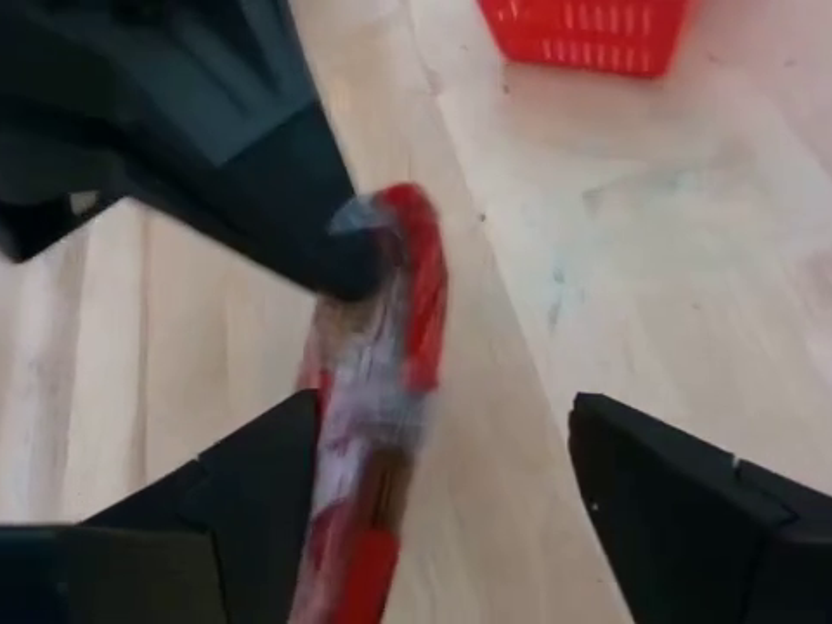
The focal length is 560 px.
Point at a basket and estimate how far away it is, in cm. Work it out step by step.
Location: (604, 35)
Edge pixels: (494, 39), (676, 39)
Size in pixels = 676 - 494 = 182 px
True size ~ 9.1 cm
Distance = focal length * true size / size in pixels = 560 * 9.1 / 182 = 28.0 cm
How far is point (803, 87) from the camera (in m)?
0.251
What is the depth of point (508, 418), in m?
0.224
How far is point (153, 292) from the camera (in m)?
0.319
